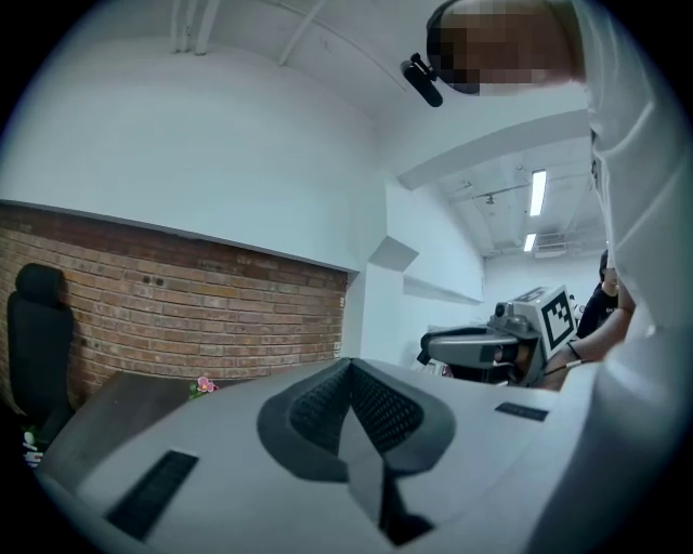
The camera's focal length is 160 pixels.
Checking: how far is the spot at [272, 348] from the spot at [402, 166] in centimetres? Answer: About 148.9 centimeters
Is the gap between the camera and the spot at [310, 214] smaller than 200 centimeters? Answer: Yes
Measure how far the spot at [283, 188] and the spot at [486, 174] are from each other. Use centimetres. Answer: About 277.8 centimeters
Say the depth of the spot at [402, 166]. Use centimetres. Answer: About 104.6 centimeters
